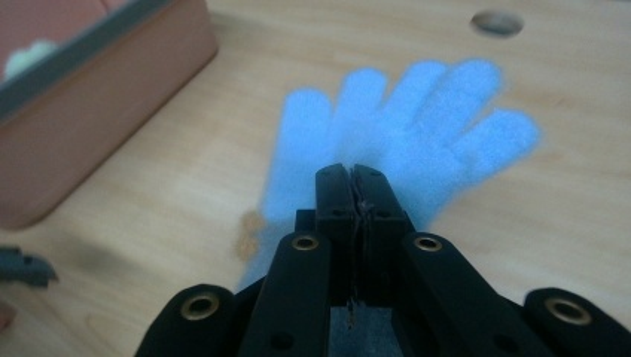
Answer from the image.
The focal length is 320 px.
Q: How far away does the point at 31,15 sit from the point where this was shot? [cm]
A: About 32.5 cm
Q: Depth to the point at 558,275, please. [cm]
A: About 18.4 cm
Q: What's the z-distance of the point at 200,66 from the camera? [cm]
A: About 31.5 cm
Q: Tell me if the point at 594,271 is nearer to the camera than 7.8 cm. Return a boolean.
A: False
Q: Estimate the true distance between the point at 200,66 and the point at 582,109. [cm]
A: About 33.6 cm
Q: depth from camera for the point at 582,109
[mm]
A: About 256 mm
